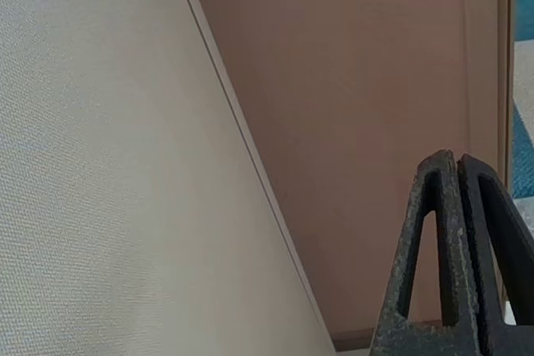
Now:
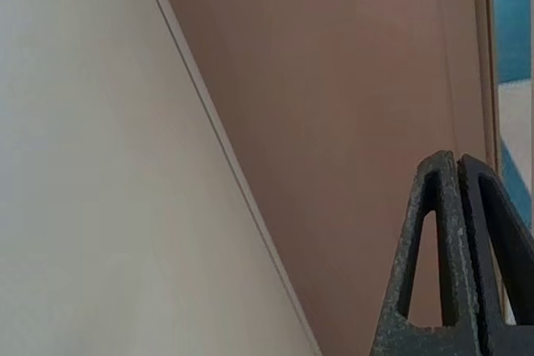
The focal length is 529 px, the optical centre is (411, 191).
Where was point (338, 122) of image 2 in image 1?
[342, 63]
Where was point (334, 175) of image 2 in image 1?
[335, 120]
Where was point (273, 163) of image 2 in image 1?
[272, 104]
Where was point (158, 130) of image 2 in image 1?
[145, 49]
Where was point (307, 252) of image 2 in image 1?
[305, 201]
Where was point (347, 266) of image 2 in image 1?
[346, 217]
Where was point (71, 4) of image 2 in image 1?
out of view
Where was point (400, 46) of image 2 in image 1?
out of view
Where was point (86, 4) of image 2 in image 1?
out of view
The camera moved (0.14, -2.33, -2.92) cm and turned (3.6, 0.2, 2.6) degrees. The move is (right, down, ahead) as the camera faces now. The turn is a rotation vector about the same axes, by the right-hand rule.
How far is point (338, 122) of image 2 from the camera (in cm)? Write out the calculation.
Match in image 1: (342, 63)
Lens distortion: small
Corrected for the turn = (342, 63) rotated by (-3.6, -0.2, -2.6) degrees = (336, 101)
Shift in y = 101 − 122 = -21 px
Pixels from centre = 101 − 191 = -90 px
Depth = (focal length × move down − pixels from centre × move ahead) / shift = (529 × (-2.33) − (-90) × (-2.92)) / (-21) = (-1232.57 − 262.8) / (-21) = -1495.37 / (-21) = 71.2 cm
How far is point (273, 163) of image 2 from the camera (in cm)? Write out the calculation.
Match in image 1: (272, 104)
Lens distortion: small
Corrected for the turn = (272, 104) rotated by (-3.6, -0.2, -2.6) degrees = (268, 144)
Shift in y = 144 − 163 = -19 px
Pixels from centre = 144 − 191 = -47 px
Depth = (focal length × move down − pixels from centre × move ahead) / shift = (529 × (-2.33) − (-47) × (-2.92)) / (-19) = (-1232.57 − 137.24) / (-19) = -1369.81 / (-19) = 72.1 cm
